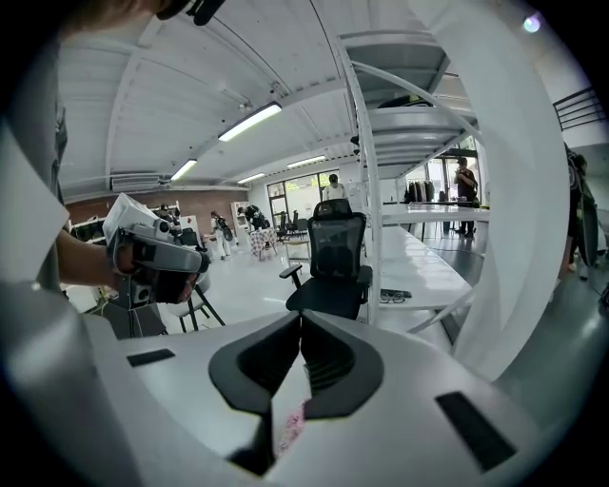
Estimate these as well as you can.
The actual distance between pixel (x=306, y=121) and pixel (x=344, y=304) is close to 349 centimeters.
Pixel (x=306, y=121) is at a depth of 259 centimeters.
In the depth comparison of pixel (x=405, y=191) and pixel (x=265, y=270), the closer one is pixel (x=265, y=270).
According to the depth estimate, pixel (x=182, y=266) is 13 centimeters from the camera.
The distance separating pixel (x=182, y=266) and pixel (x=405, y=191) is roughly 625 centimeters.
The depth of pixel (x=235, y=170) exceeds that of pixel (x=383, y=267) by 364 centimeters.
